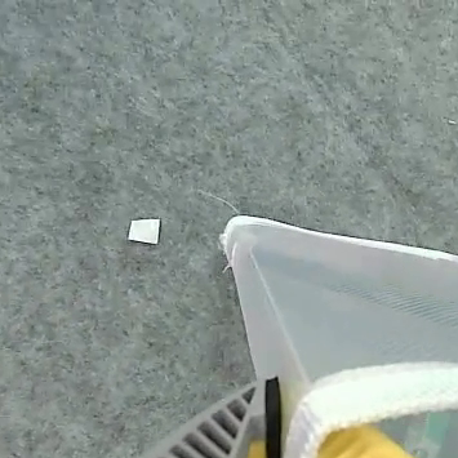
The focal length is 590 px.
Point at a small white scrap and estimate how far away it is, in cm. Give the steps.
Position in the image: (143, 231)
Edges: (128, 231), (160, 231)
Span in pixels = 160 - 128 = 32 px
Real span ≈ 1.6 cm
Distance from the camera = focal length · real span / span in pixels = 590 · 1.6 / 32 = 29.5 cm
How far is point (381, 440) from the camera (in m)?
0.113
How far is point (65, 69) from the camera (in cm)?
30.3
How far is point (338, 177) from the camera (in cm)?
32.3
